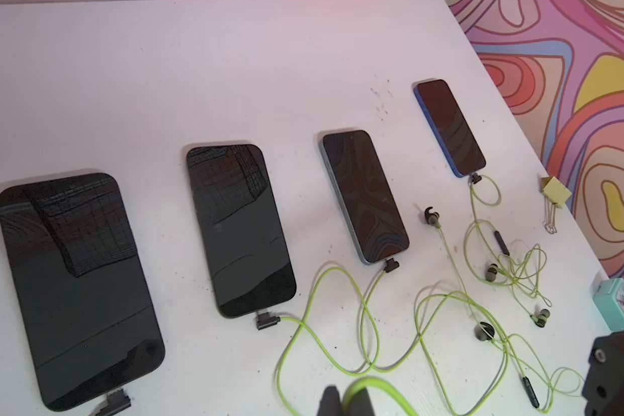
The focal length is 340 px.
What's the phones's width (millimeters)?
71 millimeters.
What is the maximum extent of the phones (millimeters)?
148 millimeters.
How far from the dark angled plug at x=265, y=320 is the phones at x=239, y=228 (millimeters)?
80 millimeters.
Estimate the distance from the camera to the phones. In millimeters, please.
305 millimeters.
